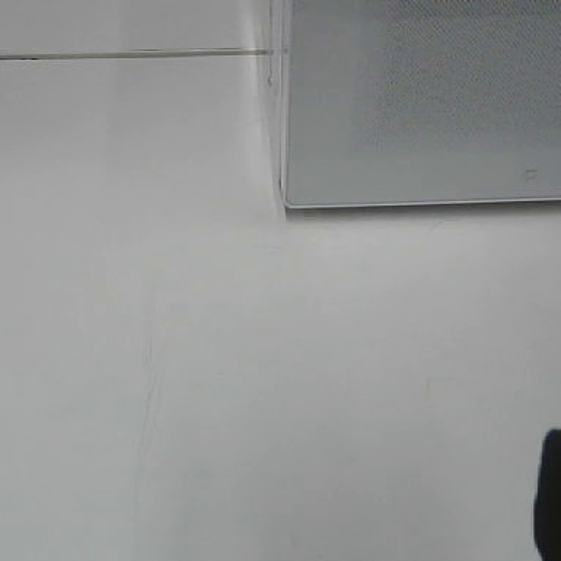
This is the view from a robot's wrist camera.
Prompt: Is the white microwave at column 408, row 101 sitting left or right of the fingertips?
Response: The white microwave is positioned to the gripper's right.

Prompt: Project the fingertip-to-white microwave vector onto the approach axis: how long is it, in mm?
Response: The forward distance from the fingertips along the approach axis to the white microwave is 367 mm.

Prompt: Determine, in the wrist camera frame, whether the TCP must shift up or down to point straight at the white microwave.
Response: To aim directly at the white microwave, the end effector must shift, in its own camera frame, up.

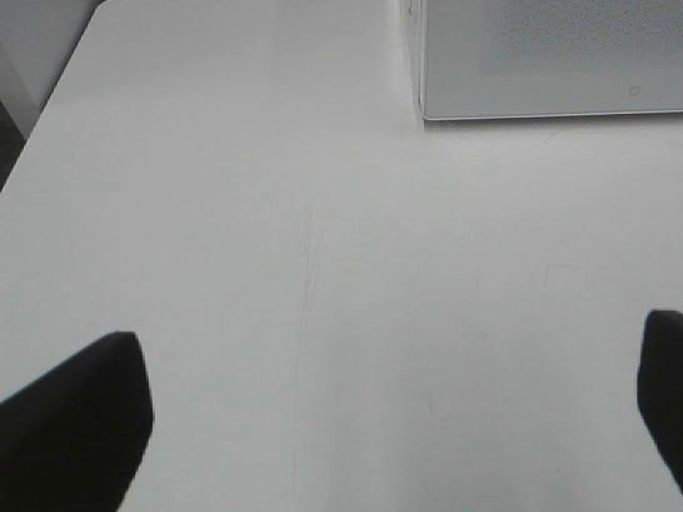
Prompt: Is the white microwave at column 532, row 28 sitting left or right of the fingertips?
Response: The white microwave is positioned to the gripper's right.

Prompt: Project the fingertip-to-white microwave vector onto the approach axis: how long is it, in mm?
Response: The forward distance from the fingertips along the approach axis to the white microwave is 385 mm.

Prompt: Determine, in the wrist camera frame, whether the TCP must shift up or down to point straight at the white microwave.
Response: To aim directly at the white microwave, the end effector must shift, in its own camera frame, up.

